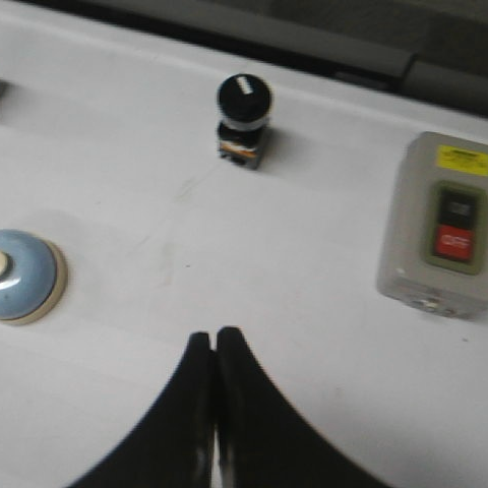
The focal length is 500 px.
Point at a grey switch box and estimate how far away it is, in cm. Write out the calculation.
Pixel: (441, 264)
Endpoints: (433, 312), (467, 140)
Span in the image = √((467 − 433)² + (312 − 140)²) = 175 px
True span ≈ 10.9 cm
Depth = focal length × true span / span in the image = 500 × 10.9 / 175 = 31.1 cm
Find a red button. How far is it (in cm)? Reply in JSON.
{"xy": [452, 241], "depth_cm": 29.1}
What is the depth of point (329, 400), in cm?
31.5
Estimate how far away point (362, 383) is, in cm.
31.8
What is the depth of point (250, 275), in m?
0.342
